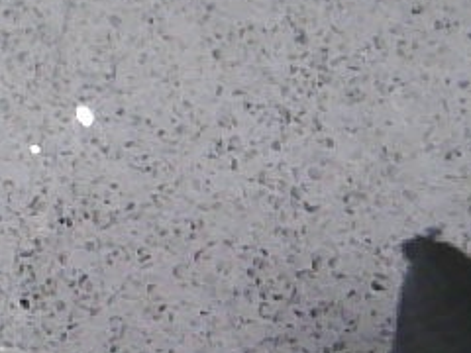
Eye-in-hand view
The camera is 23 cm above the countertop.
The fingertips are 12 cm off the countertop.
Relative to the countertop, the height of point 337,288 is 0 cm.
